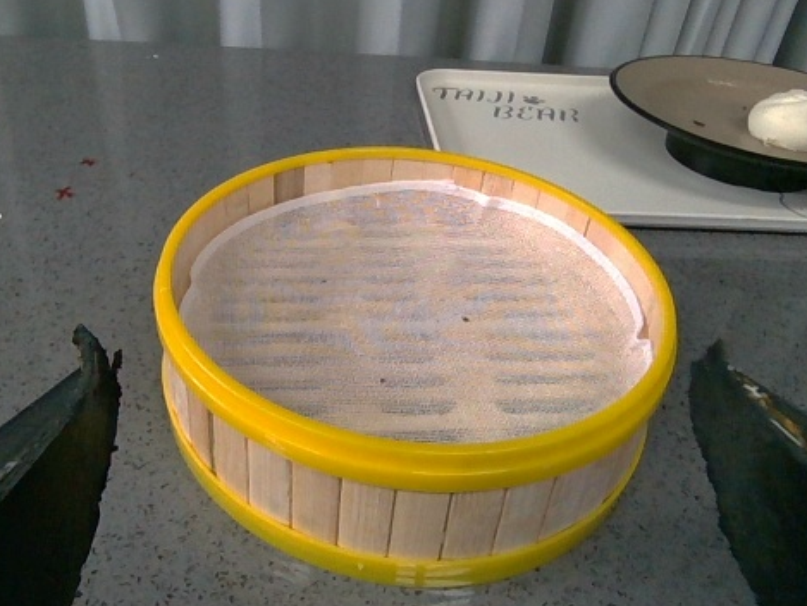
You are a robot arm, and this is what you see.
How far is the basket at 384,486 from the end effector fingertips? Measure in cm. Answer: 12.4 centimetres from the fingertips.
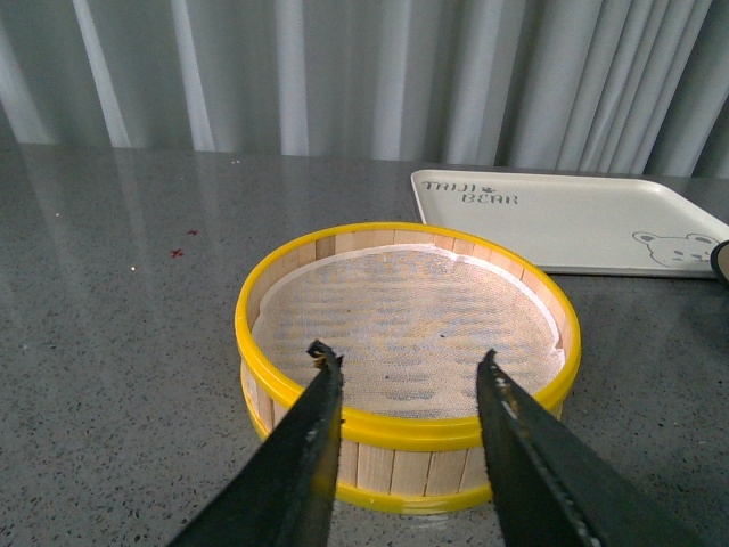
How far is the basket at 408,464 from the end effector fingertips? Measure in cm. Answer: 13.3 centimetres from the fingertips.
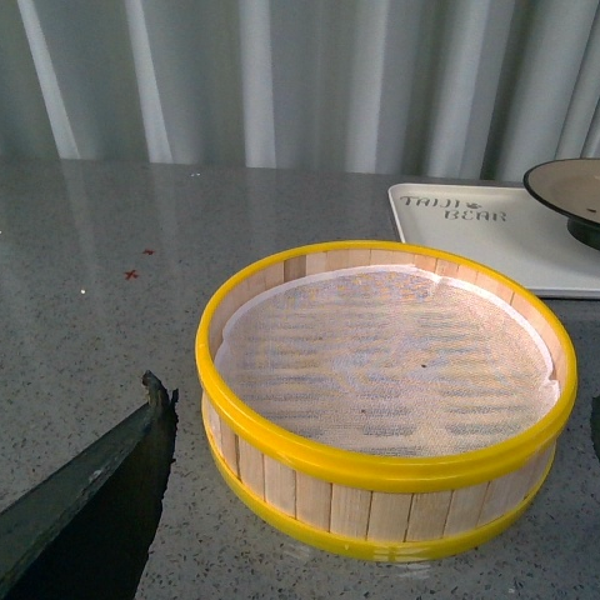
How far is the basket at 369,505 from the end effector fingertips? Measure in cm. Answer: 13.2 centimetres from the fingertips.
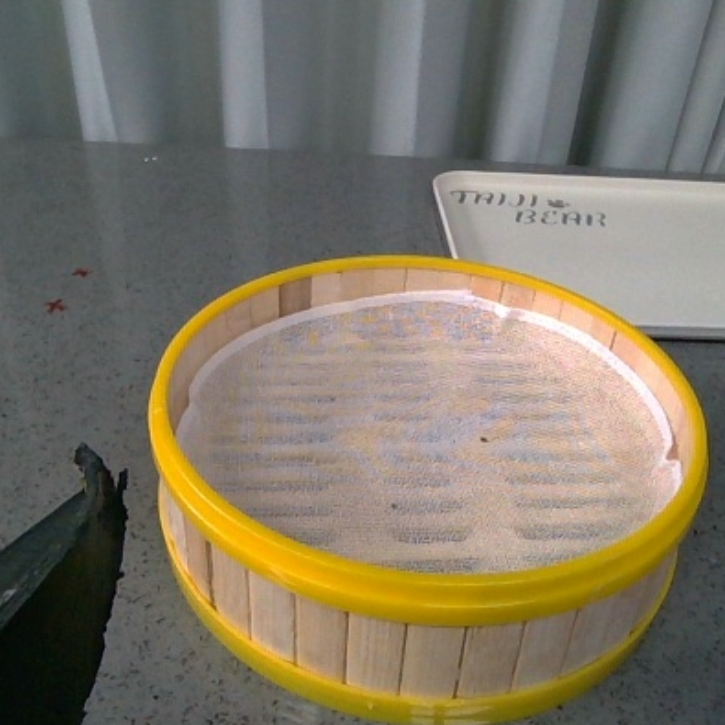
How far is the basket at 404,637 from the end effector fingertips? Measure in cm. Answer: 12.9 centimetres from the fingertips.
